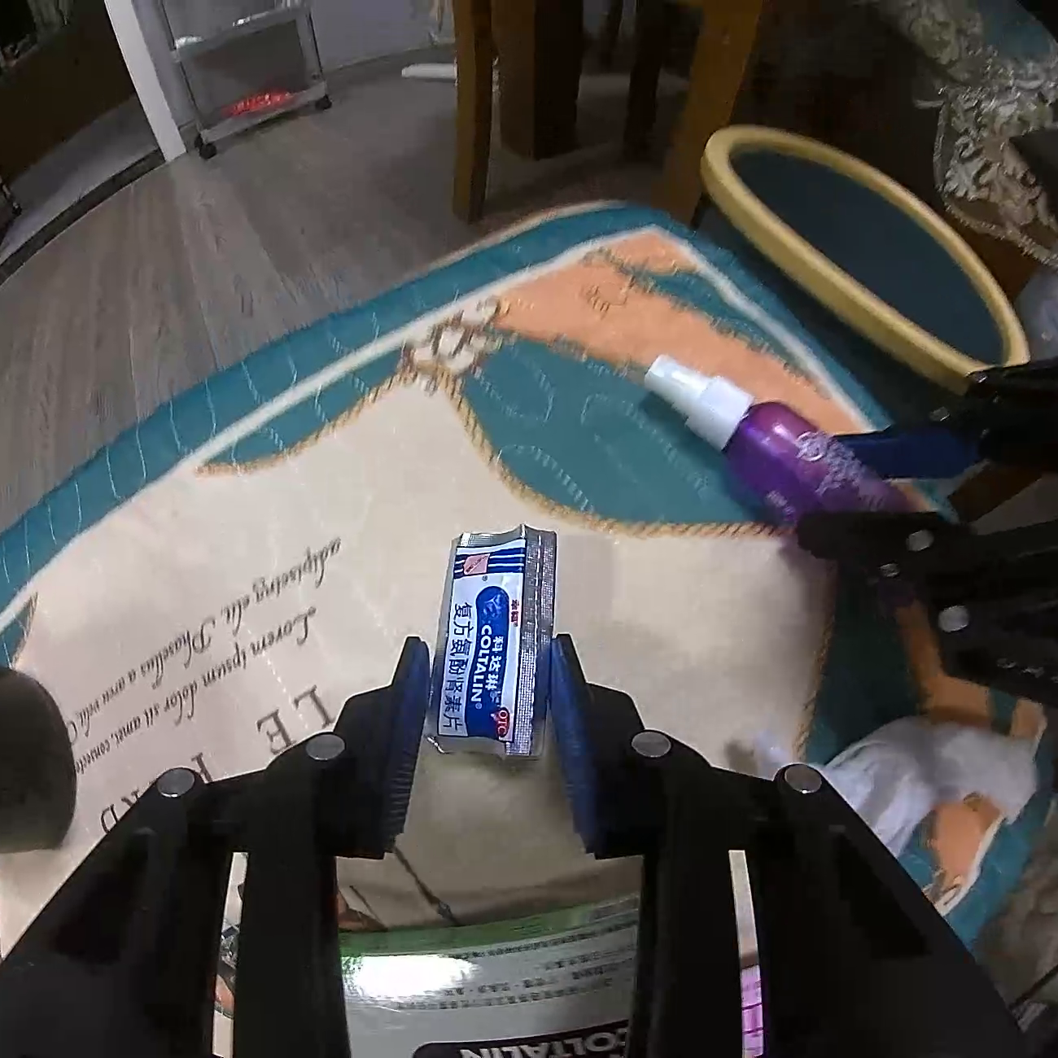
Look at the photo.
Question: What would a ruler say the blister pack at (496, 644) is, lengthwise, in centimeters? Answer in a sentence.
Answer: I make the blister pack at (496, 644) about 5.5 cm.

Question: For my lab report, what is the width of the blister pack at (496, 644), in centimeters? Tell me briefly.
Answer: roughly 2.8 cm

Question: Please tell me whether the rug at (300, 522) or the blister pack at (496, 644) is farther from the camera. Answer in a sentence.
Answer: The rug is further.

